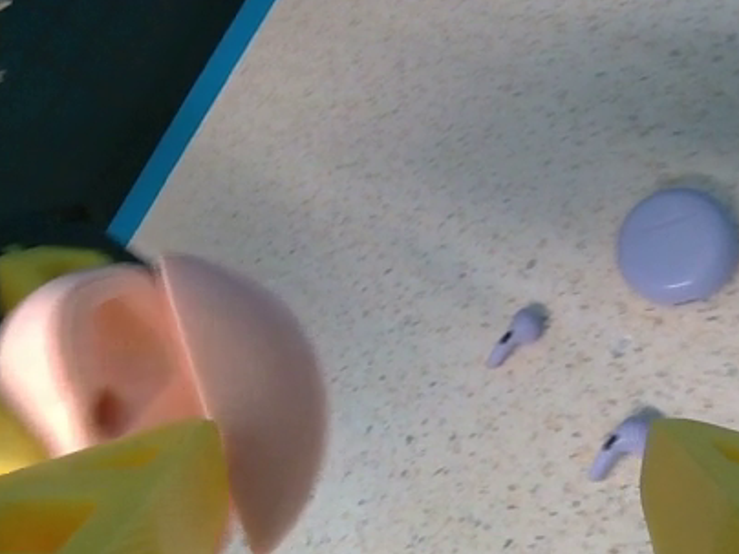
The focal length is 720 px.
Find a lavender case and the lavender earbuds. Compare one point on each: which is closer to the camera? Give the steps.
Lavender case: at (681, 244), depth ~ 28.5 cm
Lavender earbuds: at (518, 333), depth ~ 32.8 cm
Compare the depths: 28.5 < 32.8
Answer: lavender case
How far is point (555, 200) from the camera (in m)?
0.359
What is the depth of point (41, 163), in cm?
64.5
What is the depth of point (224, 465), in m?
0.093
